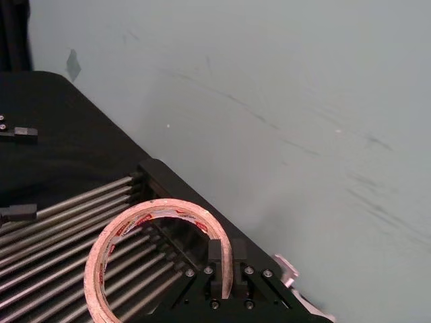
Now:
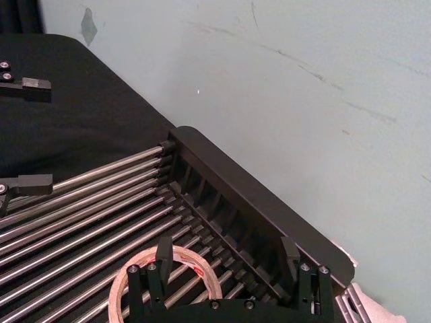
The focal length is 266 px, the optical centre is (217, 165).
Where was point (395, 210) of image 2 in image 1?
[325, 226]
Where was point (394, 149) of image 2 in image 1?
[319, 176]
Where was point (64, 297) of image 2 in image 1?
[44, 307]
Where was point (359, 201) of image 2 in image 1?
[298, 219]
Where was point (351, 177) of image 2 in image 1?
[290, 199]
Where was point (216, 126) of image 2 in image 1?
[184, 156]
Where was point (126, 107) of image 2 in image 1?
[106, 138]
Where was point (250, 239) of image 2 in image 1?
[205, 254]
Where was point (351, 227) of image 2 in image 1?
[295, 241]
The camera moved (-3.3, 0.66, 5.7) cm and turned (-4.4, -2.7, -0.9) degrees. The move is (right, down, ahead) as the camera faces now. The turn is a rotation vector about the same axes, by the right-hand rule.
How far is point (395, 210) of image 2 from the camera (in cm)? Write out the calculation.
Match in image 1: (325, 226)
Lens distortion: small
With the camera's turn undone = (325, 226) rotated by (4.4, 2.7, 0.9) degrees = (337, 208)
Shift in x = 337 - 395 = -58 px
Pixels from centre = 337 - 217 = 120 px
Depth = (focal length * move right - pixels from centre * move ahead) / shift = (266 * (-3.3) - 120 * 5.7) / (-58) = (-877.8 - 684) / (-58) = -1561.8 / (-58) = 26.9 cm
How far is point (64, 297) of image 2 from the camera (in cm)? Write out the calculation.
Match in image 1: (44, 307)
Lens distortion: small
With the camera's turn undone = (44, 307) rotated by (4.4, 2.7, 0.9) degrees = (65, 276)
Shift in y = 276 - 297 = -21 px
Pixels from centre = 276 - 165 = 111 px
Depth = (focal length * move down - pixels from centre * move ahead) / shift = (266 * 0.66 - 111 * 5.7) / (-21) = (175.56 - 632.7) / (-21) = -457.14 / (-21) = 21.8 cm
